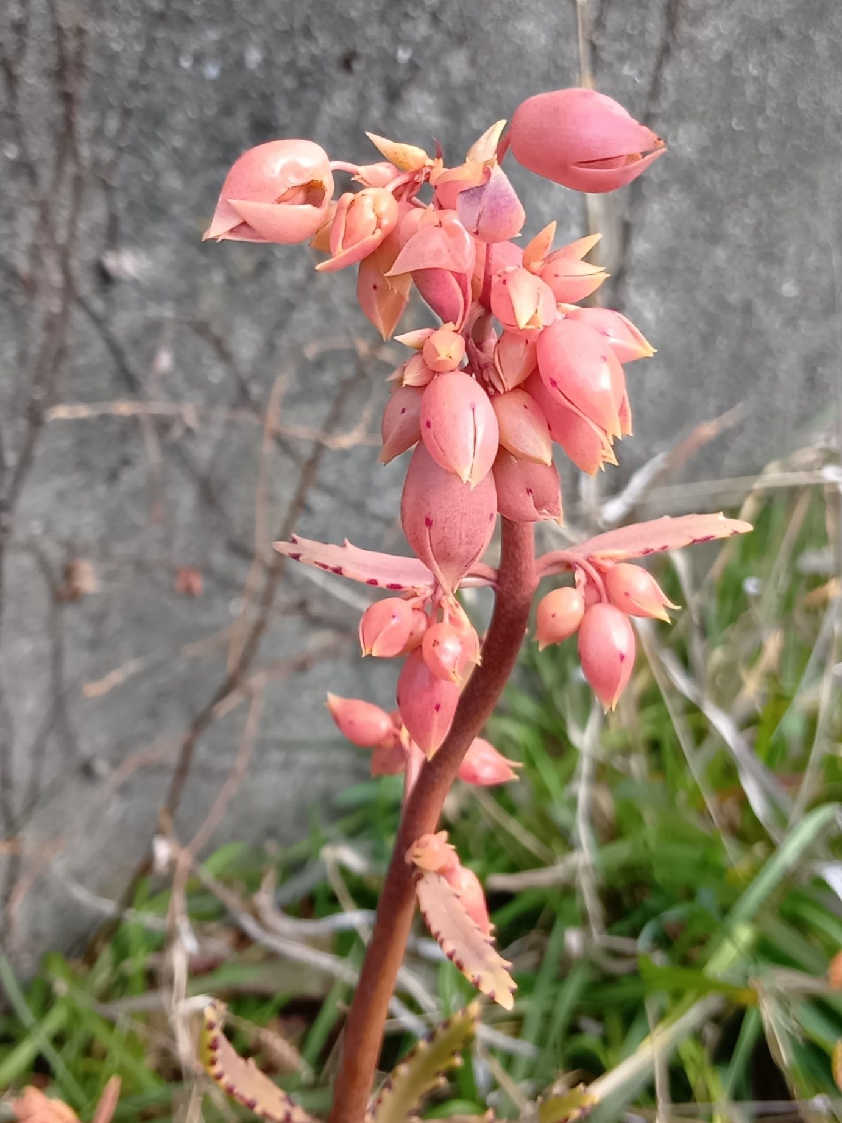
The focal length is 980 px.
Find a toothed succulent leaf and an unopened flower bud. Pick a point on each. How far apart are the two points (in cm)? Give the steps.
Toothed succulent leaf: pixel (658, 536), depth ≈ 15.1 cm
Unopened flower bud: pixel (606, 651), depth ≈ 13.9 cm
Gap across the image ≈ 2.0 cm
Depth gap = 15.1 - 13.9 = 1.2 cm
Straight-line distance = √(gap across the image² + depth gap²) = √(2.0² + 1.2²) = 2.3 cm
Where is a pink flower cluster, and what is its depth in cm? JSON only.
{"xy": [470, 386], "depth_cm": 12.0}
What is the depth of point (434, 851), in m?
0.16
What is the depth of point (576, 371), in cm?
11.8
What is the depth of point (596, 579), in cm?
14.7
